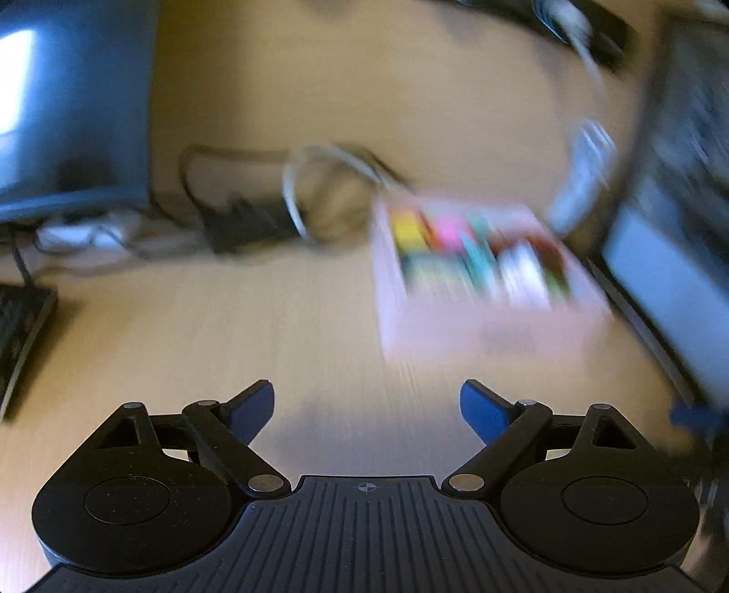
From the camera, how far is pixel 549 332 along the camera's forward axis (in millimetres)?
254

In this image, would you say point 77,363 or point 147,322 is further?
point 147,322

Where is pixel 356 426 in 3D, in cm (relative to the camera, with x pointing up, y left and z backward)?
(-8.0, 0.8, -20.9)

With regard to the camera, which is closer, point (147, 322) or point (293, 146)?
point (147, 322)

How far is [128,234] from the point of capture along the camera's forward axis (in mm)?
332

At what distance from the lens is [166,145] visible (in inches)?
13.19

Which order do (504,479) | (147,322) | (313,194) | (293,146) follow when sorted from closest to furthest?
(504,479)
(147,322)
(293,146)
(313,194)

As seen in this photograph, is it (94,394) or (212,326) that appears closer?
(94,394)

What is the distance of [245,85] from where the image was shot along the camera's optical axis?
311mm

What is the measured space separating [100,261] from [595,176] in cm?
64.0

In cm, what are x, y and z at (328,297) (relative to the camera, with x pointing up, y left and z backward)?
(0.4, 3.6, -30.9)

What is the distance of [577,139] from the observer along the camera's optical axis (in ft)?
1.220

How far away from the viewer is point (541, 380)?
0.259m

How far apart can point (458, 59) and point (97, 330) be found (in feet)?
1.529

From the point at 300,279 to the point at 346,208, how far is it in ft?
0.455

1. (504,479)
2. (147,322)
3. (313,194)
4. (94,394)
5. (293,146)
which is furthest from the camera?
(313,194)

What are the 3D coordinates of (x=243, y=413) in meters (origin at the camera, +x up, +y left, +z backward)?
(-0.039, 0.044, -0.109)

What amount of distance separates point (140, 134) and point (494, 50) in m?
0.383

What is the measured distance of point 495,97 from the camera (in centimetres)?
34.1

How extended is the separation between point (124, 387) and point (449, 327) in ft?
0.808

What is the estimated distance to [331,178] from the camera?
0.393m

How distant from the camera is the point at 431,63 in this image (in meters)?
0.314

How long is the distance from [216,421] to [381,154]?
366 mm
